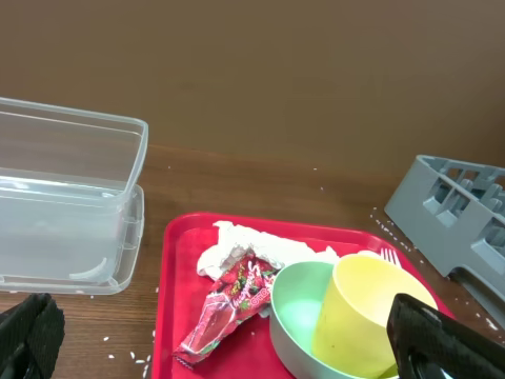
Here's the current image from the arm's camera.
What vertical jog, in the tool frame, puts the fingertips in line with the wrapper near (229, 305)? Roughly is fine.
down 15 centimetres
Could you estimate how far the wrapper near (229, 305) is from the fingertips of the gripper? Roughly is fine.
22 centimetres
